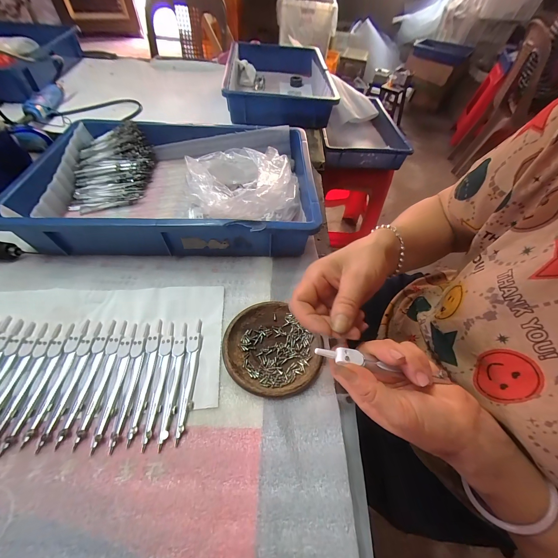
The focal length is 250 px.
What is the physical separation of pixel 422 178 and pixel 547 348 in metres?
2.00

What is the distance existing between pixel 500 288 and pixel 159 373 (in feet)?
1.16

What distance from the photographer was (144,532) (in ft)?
0.68

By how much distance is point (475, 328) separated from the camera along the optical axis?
0.795 ft

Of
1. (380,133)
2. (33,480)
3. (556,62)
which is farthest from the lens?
(556,62)

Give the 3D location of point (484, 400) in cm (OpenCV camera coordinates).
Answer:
(18.7, 11.0, 22.4)

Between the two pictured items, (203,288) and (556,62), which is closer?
(203,288)

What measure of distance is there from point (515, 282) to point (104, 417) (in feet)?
1.34

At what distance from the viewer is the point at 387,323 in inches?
15.95

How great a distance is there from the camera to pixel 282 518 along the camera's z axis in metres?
0.21

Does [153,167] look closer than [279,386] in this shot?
No

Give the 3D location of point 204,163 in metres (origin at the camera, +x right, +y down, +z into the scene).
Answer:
(-0.126, -0.196, 0.416)

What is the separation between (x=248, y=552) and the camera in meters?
0.20

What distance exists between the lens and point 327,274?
23.4 cm

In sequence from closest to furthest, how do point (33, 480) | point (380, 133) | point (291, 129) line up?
point (33, 480), point (291, 129), point (380, 133)

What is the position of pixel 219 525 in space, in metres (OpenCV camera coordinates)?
(-0.051, 0.210, 0.211)

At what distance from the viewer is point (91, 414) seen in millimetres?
254

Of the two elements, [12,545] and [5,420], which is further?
[5,420]

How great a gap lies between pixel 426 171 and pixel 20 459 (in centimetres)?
231.6

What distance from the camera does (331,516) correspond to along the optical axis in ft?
0.66

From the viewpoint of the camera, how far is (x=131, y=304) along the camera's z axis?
32.6 centimetres

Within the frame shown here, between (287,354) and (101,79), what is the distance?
1.12 metres

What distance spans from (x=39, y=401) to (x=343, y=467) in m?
0.32
